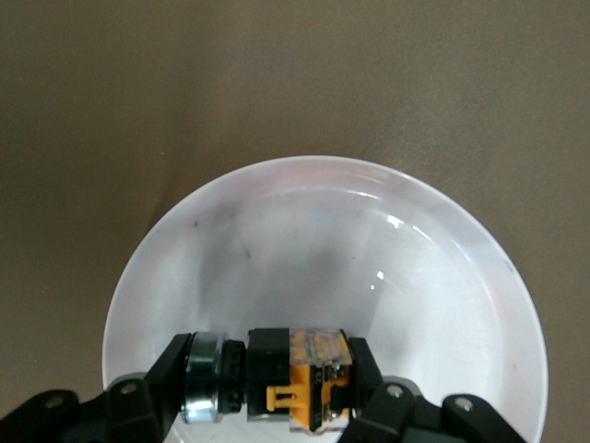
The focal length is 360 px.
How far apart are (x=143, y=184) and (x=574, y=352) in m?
0.210

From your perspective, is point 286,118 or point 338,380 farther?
point 286,118

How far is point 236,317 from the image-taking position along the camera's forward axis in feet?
0.548

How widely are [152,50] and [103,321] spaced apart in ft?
0.432

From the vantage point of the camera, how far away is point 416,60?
0.501ft

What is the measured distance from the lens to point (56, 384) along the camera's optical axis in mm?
179

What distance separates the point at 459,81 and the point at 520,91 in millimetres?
26

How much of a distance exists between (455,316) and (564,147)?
86 millimetres

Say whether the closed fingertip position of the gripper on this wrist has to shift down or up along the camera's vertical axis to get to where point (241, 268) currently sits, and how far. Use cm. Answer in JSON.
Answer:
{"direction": "up", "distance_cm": 3.9}

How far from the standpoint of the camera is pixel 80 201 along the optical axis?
0.171 m

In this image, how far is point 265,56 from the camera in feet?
0.518

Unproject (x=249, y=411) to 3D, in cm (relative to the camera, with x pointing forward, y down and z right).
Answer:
(12.9, 6.8, -1.7)

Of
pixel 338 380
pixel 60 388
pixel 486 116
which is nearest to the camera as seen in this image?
pixel 338 380

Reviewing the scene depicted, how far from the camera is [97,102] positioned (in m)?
0.166

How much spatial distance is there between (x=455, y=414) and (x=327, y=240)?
83mm

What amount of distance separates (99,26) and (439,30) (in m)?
0.153

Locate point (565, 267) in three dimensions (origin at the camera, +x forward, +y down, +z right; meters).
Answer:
(0.154, 0.019, 0.117)

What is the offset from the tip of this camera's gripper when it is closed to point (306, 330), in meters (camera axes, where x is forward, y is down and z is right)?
(-0.009, -0.013, 0.015)

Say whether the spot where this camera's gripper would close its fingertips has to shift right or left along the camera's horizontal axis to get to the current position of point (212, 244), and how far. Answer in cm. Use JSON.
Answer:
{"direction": "left", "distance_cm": 2.8}

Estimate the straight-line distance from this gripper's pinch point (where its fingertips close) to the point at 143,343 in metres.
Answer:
0.061

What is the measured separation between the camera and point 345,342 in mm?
144

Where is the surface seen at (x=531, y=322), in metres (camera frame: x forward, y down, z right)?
(0.140, 0.040, 0.093)

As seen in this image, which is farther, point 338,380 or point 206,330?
point 206,330

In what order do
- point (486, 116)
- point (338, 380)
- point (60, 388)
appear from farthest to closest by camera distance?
point (60, 388)
point (486, 116)
point (338, 380)

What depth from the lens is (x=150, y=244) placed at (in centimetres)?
15.4

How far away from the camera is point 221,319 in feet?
0.549
